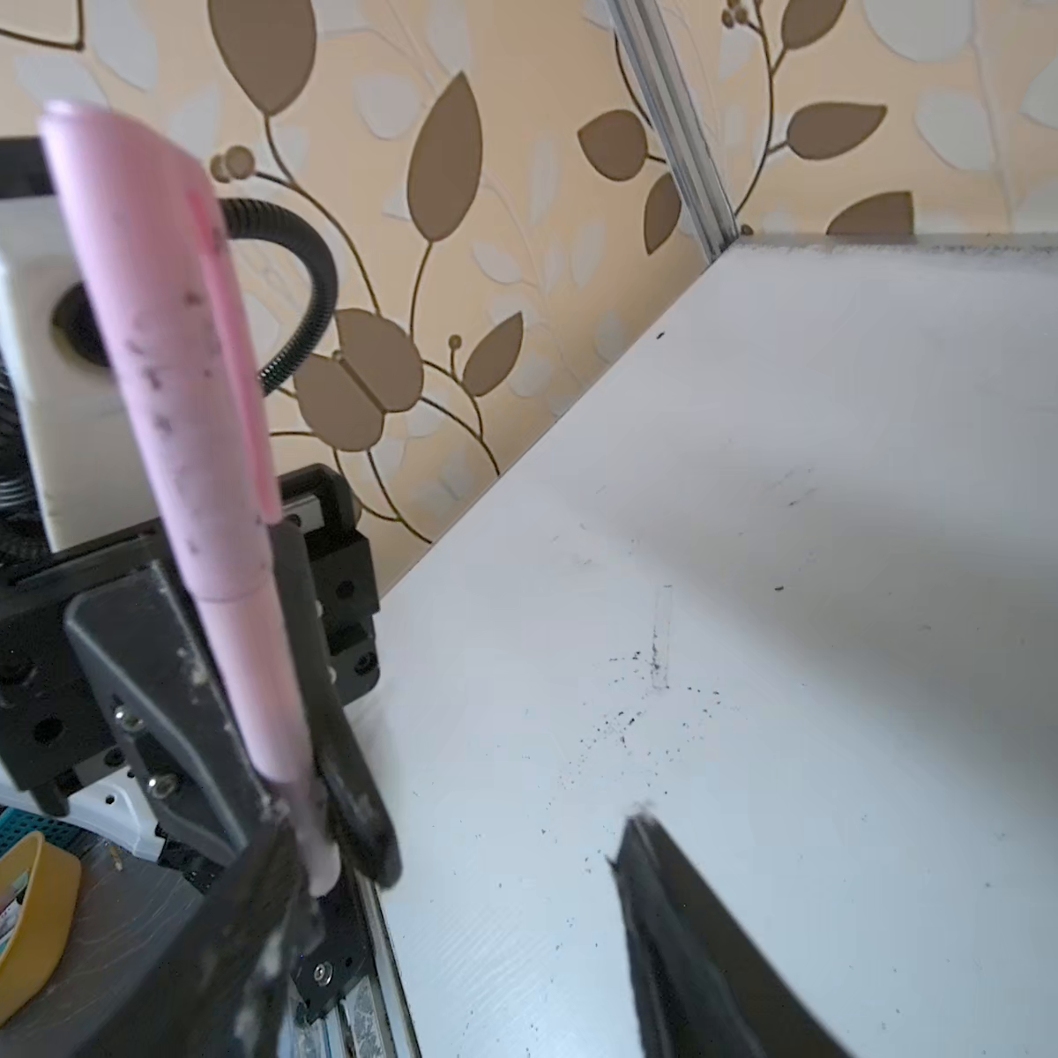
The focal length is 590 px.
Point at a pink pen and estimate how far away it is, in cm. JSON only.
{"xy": [146, 226], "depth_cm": 5.9}
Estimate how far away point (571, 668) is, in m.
0.483
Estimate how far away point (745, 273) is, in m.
0.680
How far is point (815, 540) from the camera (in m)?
0.426
